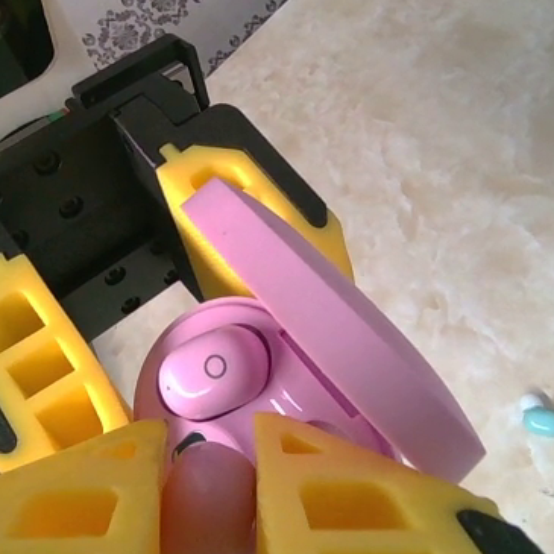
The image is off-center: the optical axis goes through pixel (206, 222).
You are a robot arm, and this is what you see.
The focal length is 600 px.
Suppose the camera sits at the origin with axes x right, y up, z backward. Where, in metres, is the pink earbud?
(0.001, -0.027, -0.107)

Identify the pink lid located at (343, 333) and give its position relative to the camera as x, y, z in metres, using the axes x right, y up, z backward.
(0.018, -0.014, -0.077)

